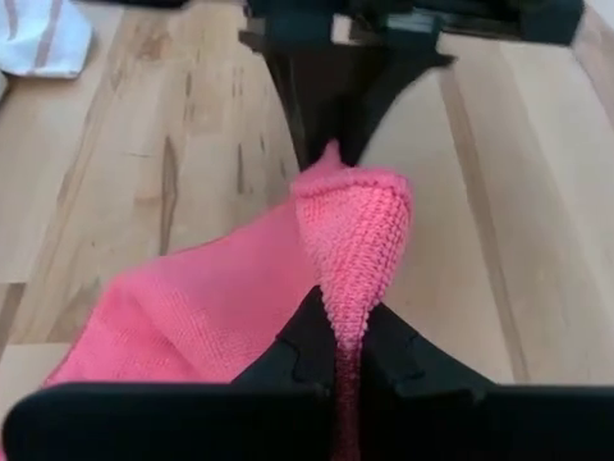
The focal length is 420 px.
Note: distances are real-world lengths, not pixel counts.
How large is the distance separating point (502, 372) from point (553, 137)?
0.134 metres

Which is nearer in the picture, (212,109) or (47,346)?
(47,346)

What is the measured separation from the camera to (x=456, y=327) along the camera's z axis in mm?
175

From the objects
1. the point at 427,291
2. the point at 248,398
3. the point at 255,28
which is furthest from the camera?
the point at 427,291

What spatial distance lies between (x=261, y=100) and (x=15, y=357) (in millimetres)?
188

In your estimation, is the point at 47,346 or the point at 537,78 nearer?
the point at 47,346

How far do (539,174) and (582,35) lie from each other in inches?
4.88

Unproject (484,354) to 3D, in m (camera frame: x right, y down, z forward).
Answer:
(0.072, 0.050, 0.169)

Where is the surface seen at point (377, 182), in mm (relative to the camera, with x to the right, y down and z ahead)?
(17, -12, 101)

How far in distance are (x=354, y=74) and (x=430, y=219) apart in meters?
0.083

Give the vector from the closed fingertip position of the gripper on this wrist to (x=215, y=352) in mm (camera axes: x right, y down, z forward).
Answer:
(-44, 28, 55)

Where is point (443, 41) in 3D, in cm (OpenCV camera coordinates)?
(8.9, -12.4, 27.5)

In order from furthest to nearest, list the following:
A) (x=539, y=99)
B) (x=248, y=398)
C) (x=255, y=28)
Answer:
1. (x=539, y=99)
2. (x=255, y=28)
3. (x=248, y=398)

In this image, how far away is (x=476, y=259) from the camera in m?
0.191

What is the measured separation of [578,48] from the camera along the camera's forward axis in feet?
0.856

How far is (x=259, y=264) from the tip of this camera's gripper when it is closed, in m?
0.081

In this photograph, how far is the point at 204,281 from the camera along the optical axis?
0.183 metres

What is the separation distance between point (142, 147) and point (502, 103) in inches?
8.34

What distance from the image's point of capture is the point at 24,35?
0.282m

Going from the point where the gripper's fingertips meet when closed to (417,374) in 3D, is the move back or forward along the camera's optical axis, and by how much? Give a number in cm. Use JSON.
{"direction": "back", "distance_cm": 4.9}

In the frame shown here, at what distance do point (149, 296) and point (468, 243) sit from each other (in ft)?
0.485

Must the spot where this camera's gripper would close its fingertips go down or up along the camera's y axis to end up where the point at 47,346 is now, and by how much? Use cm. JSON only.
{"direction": "down", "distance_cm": 3.3}

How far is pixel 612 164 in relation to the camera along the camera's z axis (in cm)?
21.3

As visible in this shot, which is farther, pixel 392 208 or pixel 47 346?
pixel 47 346

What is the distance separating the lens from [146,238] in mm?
211

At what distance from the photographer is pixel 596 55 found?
0.256 meters

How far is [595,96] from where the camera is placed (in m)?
0.238
